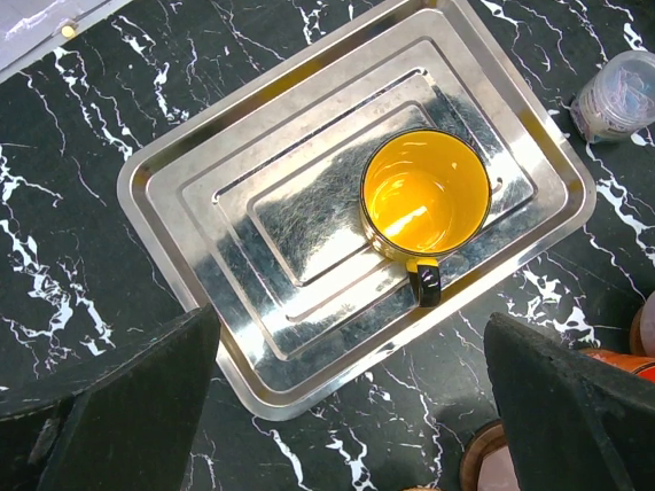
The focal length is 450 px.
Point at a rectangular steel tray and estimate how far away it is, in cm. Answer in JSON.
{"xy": [239, 201], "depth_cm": 38.7}
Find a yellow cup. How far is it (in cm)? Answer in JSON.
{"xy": [425, 187], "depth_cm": 38.1}
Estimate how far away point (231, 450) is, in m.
0.368
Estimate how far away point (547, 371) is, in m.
0.099
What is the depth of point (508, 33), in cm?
40.5
